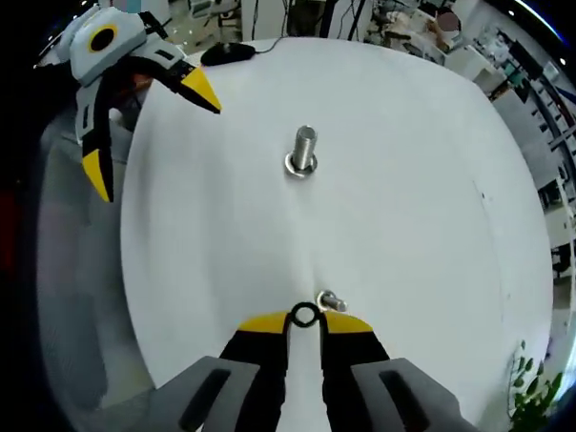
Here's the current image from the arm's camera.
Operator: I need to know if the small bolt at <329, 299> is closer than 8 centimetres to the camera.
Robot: no
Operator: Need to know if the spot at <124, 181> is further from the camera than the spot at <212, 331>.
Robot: yes
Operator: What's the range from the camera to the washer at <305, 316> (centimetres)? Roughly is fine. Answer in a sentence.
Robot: I'd estimate 18 centimetres.
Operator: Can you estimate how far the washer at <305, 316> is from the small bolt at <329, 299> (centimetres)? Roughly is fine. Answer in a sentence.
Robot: I'd say 3 centimetres.
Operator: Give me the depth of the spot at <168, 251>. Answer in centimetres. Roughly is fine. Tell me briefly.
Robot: 20 centimetres from the camera.
